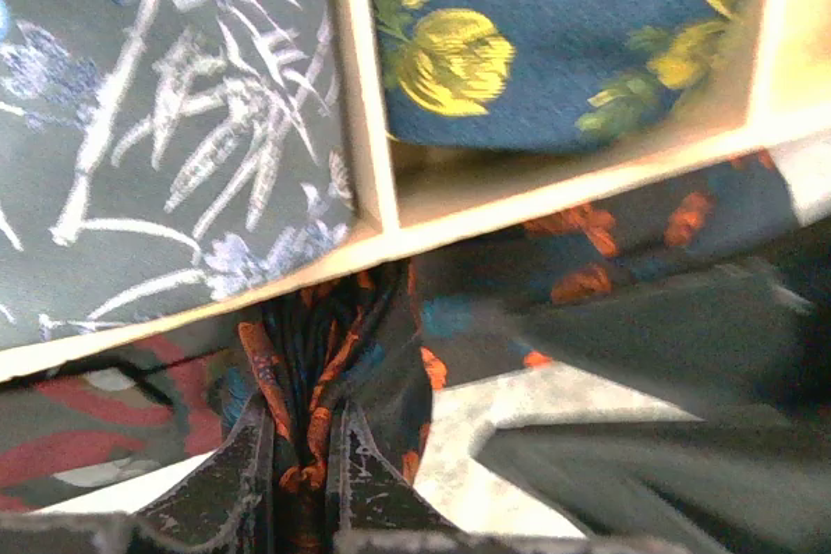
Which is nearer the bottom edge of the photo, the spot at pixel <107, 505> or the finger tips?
The spot at pixel <107, 505>.
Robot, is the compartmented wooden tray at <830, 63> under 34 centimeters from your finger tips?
Yes.
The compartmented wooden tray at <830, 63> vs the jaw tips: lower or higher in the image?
Higher.
